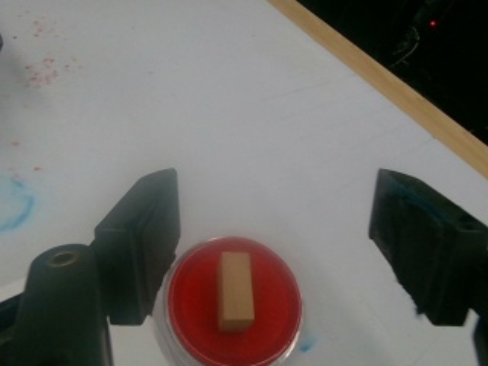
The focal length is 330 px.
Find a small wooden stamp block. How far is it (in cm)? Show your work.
Pixel: (235, 292)
Edges: (218, 292), (252, 292)
Apparent size = 252 − 218 = 34 px
True size ≈ 1.7 cm
Distance = focal length × true size ÷ apparent size = 330 × 1.7 ÷ 34 = 16.5 cm
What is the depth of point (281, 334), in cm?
17.8
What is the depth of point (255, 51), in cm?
39.2
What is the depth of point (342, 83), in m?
0.393
